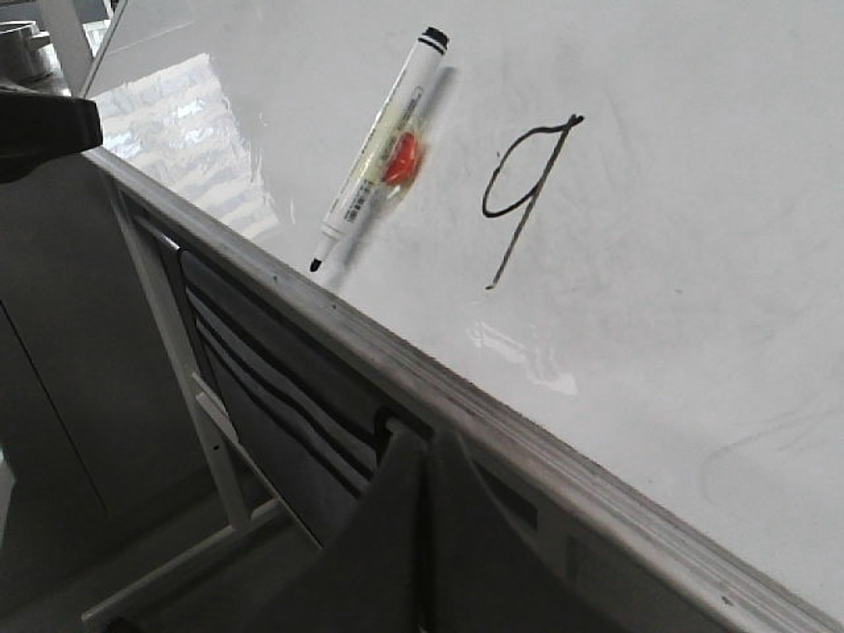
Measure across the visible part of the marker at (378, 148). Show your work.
Actual span ≈ 13.7 cm
Endpoints: (315, 271), (440, 31)
Apparent span = √((440 − 315)² + (271 − 31)²) = 271 px
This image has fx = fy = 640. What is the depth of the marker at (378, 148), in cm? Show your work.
Distance from the camera = focal length × actual span / apparent span = 640 × 13.7 / 271 = 32.4 cm
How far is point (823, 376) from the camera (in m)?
0.194
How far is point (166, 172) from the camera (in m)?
0.564
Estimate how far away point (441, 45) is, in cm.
32.3
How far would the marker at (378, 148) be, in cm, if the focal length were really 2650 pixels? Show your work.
Distance from the camera = focal length × actual span / apparent span = 2650 × 13.7 / 271 = 134.0 cm
